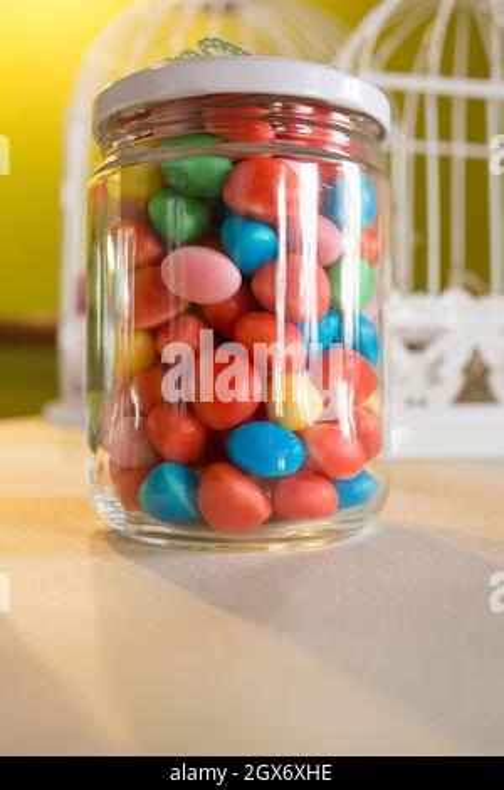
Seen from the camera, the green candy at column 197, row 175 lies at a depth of 38.8cm.
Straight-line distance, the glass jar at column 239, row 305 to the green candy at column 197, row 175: 4.0cm.
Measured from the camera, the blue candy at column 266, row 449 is 38.7cm away.
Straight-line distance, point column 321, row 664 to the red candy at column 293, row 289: 12.8cm.
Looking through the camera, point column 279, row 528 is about 39.8cm away.
